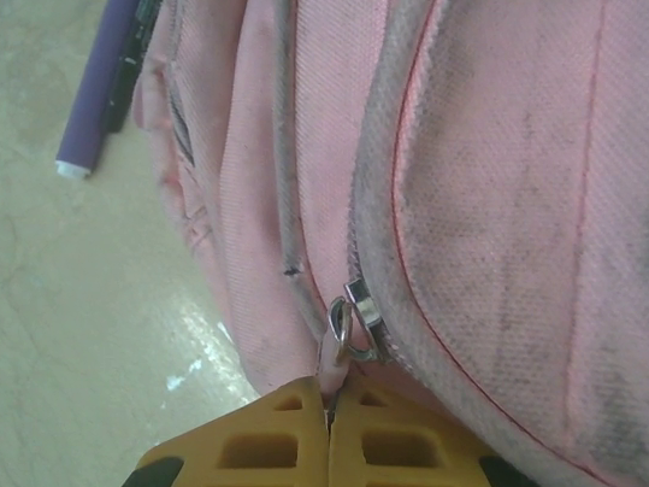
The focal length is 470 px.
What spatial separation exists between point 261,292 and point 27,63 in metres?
0.24

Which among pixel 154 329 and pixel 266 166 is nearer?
pixel 266 166

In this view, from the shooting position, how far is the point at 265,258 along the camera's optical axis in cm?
10.6

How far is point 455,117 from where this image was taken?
6.8 cm

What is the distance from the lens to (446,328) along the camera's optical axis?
0.217 ft

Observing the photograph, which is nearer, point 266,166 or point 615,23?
point 615,23

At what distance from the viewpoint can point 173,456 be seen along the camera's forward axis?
65 mm

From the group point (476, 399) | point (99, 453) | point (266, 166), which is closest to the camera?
point (476, 399)

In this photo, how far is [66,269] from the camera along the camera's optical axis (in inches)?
8.78

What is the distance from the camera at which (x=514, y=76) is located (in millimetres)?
70

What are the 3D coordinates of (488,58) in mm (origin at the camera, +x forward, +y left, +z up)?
(69, -25, 28)

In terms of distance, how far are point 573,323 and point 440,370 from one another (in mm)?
22

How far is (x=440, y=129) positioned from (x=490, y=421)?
0.133 ft

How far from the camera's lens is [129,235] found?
213 mm

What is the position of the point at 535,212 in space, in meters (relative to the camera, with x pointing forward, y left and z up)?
(0.069, -0.032, 0.005)

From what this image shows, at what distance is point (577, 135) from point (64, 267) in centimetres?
22.5

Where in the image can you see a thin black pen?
[143, 36]

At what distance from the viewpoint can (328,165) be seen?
0.08 meters
